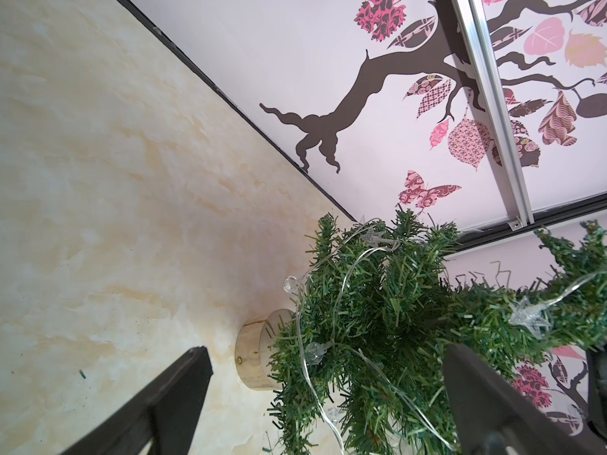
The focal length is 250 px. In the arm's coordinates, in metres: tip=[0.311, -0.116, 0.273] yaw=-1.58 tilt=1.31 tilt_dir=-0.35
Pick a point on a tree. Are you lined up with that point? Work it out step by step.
Tree: at (381, 311)
Where the gripper would land if lowered straight down: (90, 405)
Error right in the picture: about 0.118 m
Error up in the picture: about 0.059 m
Picture right, in the arm's axes = (cos(yaw), sin(yaw)) = (cos(-1.58), sin(-1.58)) = (-0.009, -1.000)
Picture up, in the arm's axes = (-sin(yaw), cos(yaw)) = (1.000, -0.009)
Move = error right * picture right + error up * picture up = 0.118 * (-0.009, -1.000) + 0.059 * (1.000, -0.009) = (0.058, -0.119) m
New position = tip + move = (0.311, -0.116) + (0.058, -0.119) = (0.369, -0.235) m
Distance to move = sqrt(0.058^2 + (-0.119)^2) = 0.132 m
Lined up (within 0.02 m)? 0.132 >= 0.02, so no
